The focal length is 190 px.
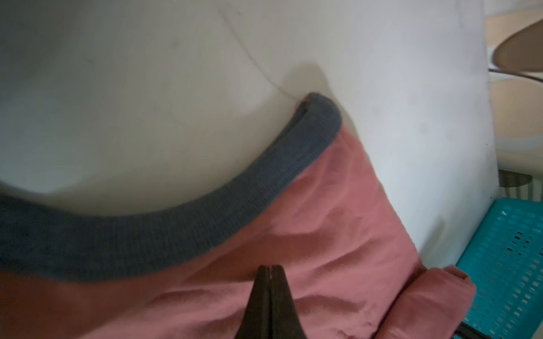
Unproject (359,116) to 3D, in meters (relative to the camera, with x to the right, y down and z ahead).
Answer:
(0.054, -0.030, 0.115)

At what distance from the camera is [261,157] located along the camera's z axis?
0.293 feet

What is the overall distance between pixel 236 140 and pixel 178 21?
43mm

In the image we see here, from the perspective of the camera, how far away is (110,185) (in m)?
0.067

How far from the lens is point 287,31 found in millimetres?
79

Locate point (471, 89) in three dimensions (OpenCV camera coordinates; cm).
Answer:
(19.0, -7.1, 17.9)

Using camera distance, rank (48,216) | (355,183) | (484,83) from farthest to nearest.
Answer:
1. (484,83)
2. (355,183)
3. (48,216)

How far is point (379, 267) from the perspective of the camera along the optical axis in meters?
0.179

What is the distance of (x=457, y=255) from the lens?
1.189 feet

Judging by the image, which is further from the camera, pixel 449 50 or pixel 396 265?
pixel 396 265

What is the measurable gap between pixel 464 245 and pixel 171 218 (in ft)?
1.711

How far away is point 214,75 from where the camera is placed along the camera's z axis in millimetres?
72

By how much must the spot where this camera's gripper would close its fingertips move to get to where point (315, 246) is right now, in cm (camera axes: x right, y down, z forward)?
(2.9, -0.5, 2.7)

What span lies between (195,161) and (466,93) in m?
0.243

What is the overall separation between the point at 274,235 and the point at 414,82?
0.446 ft

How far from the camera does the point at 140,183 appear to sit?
2.82 inches

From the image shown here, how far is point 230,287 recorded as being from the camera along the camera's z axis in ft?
0.320

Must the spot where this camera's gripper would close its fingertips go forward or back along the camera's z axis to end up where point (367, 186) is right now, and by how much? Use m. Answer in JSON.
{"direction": "forward", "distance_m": 0.037}

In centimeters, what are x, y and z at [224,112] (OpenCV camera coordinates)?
(-1.9, -2.2, 7.8)

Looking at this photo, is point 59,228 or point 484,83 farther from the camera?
point 484,83

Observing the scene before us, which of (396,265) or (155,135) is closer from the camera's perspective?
(155,135)

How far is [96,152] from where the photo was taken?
0.205 feet

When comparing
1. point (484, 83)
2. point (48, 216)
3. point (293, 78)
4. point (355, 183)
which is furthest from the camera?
point (484, 83)

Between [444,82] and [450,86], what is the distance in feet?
0.042

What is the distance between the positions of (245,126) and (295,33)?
0.043 metres

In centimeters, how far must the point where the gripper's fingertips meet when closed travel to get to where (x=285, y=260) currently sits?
2.0

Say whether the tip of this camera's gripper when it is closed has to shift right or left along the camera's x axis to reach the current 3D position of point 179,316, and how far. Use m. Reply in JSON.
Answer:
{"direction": "left", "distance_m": 0.043}
